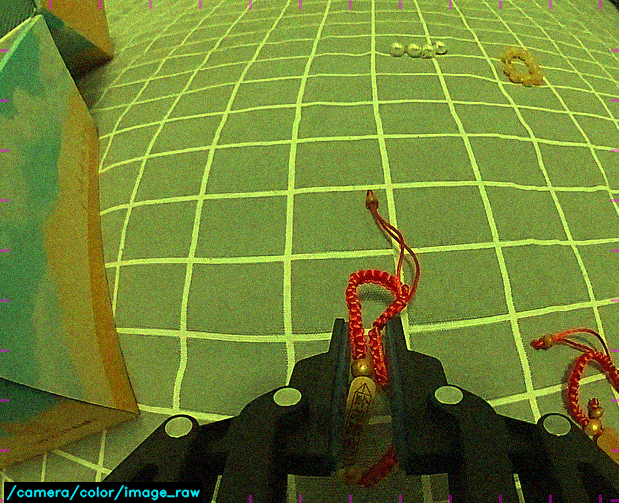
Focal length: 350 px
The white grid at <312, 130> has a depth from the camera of 20.2 cm.
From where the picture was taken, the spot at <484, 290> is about 14.2 cm away.
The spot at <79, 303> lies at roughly 13.6 cm from the camera.
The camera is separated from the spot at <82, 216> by 17.2 cm.
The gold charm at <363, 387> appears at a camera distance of 9.9 cm.
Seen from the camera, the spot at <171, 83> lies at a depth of 26.0 cm.
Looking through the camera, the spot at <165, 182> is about 19.6 cm away.
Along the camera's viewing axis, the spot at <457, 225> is 15.9 cm out.
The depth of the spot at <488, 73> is 22.4 cm.
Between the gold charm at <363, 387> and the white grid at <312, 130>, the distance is 15.3 cm.
